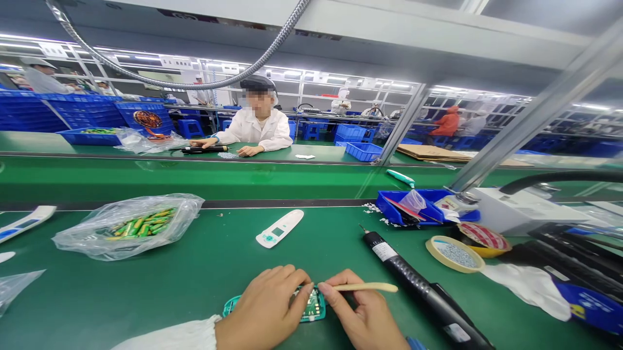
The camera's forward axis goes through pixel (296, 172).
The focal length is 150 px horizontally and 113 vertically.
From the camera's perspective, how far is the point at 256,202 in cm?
41.7

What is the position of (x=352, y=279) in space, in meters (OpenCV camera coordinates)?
(0.072, 0.183, 0.194)

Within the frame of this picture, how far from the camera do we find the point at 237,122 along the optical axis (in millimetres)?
973

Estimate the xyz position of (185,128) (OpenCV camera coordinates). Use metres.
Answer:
(-2.063, -1.112, 2.804)

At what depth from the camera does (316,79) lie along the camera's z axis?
2.860 metres

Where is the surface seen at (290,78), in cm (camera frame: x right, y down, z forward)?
(-12.9, -279.8, 332.8)

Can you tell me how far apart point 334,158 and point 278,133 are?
42.3 cm

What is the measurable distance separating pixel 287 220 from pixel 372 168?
63.4 cm

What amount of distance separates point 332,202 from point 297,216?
5.20 inches

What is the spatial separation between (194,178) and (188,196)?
0.613m

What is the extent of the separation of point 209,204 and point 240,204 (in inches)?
3.20

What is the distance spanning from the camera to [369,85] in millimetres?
3128

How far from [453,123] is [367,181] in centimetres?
458.5

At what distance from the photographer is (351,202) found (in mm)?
451

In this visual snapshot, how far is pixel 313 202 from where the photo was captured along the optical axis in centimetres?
43.6

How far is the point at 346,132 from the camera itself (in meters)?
2.950

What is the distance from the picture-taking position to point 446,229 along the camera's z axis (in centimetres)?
37.0

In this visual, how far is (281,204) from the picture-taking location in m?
0.414
